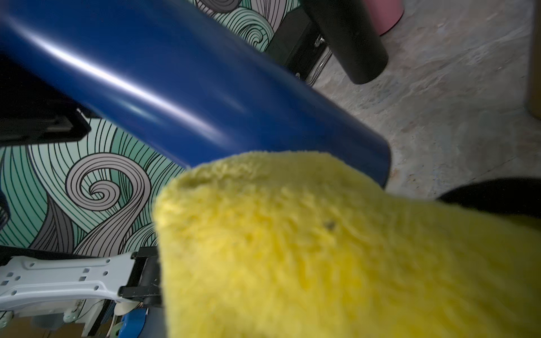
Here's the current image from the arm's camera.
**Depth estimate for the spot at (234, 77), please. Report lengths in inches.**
3.1 inches

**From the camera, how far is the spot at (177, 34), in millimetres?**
78 millimetres

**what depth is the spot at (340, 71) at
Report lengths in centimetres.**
39.0 centimetres

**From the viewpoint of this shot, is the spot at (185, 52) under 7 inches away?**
yes

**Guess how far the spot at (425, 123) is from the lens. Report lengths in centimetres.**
23.5 centimetres

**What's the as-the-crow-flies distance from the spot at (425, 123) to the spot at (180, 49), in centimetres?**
27.4 centimetres

